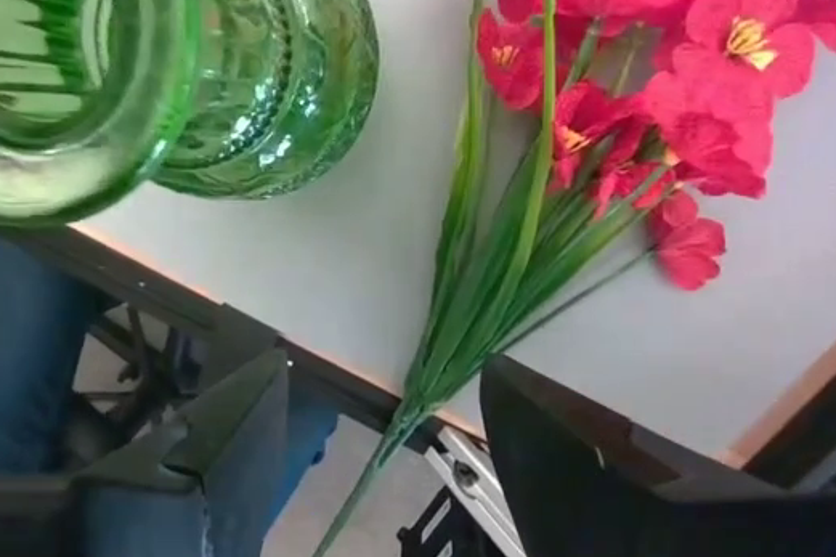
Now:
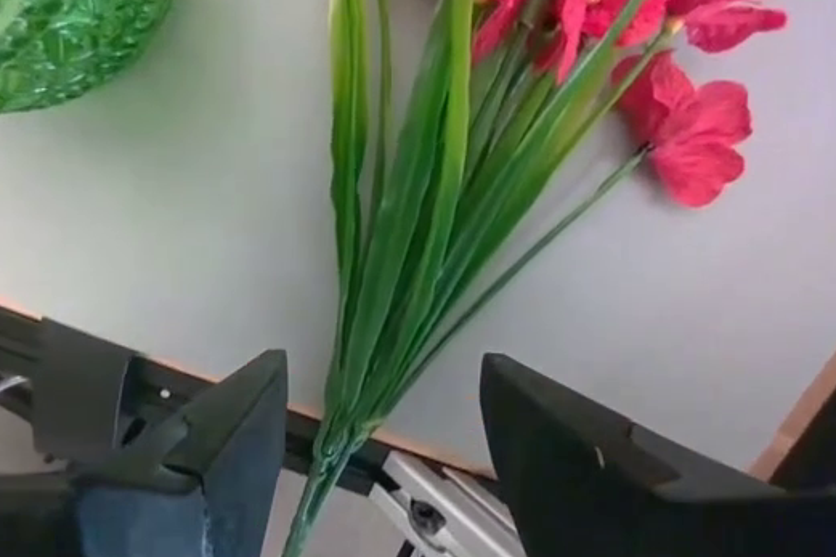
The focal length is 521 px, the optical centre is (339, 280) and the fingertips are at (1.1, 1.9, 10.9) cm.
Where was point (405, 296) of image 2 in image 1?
[477, 324]
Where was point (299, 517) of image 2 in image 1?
[372, 462]
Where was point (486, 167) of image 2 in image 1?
[542, 252]
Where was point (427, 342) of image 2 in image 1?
[487, 354]
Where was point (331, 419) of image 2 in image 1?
[409, 399]
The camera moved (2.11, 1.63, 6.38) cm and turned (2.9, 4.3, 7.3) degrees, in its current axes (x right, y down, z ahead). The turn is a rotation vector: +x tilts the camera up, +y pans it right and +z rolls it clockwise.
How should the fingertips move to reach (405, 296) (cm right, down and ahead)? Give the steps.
Same point in image 1: (477, 324)
Lens distortion: small
Corrected for the turn = (477, 324) rotated by (-2.9, -4.3, -7.3) degrees = (443, 334)
Shift in x = 443 - 405 = 38 px
Pixels from centre = 443 - 339 = 104 px
Depth = (focal length × move right - pixels from centre × move ahead) / shift = (521 × 2.11 - 104 × 6.38) / 38 = (1099.31 - 663.52) / 38 = 435.79 / 38 = 11.5 cm
Right of the camera = (x - centre x) × depth / focal length = (405 - 339) × 11.5 / 521 = 1.5 cm
Down from the camera = (y - centre y) × depth / focal length = (296 - 280) × 11.5 / 521 = 0.4 cm
Offset = (right, down, depth) - fingertips = (1.5, 0.4, 11.5) - (1.1, 1.9, 10.9) = (0.4, -1.5, 0.6) cm
Between the fingers? maybe
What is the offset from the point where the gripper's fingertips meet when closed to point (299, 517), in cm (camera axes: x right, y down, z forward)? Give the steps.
Same point in image 1: (372, 462)
Lens distortion: small
Corrected for the turn = (372, 462) rotated by (-2.9, -4.3, -7.3) degrees = (358, 488)
Shift in x = 358 - 299 = 59 px
Pixels from centre = 358 - 339 = 19 px
Depth = (focal length × move right - pixels from centre × move ahead) / shift = (521 × 2.11 - 19 × 6.38) / 59 = (1099.31 - 121.22) / 59 = 978.09 / 59 = 16.6 cm
Right of the camera = (x - centre x) × depth / focal length = (299 - 339) × 16.6 / 521 = -1.3 cm
Down from the camera = (y - centre y) × depth / focal length = (517 - 280) × 16.6 / 521 = 7.6 cm
Offset = (right, down, depth) - fingertips = (-1.3, 7.6, 16.6) - (1.1, 1.9, 10.9) = (-2.4, 5.7, 5.7) cm
Between the fingers? no
